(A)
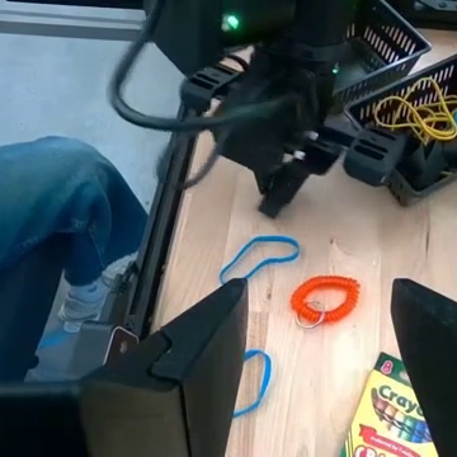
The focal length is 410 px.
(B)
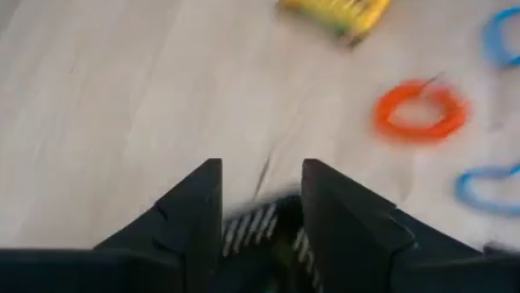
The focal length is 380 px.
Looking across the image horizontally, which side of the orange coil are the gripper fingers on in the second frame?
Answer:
left
